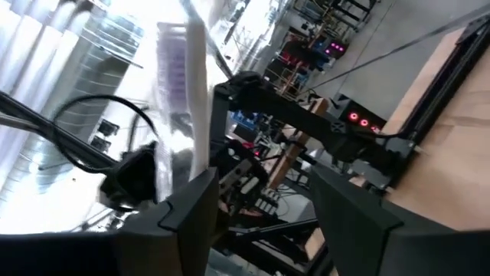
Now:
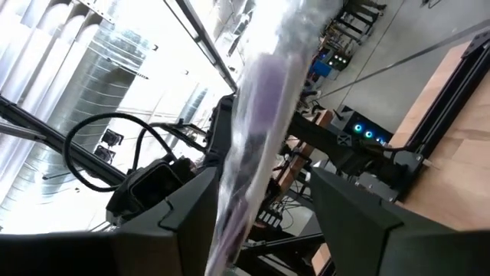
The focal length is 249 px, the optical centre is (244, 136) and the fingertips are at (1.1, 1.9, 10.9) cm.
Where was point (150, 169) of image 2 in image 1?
[135, 157]
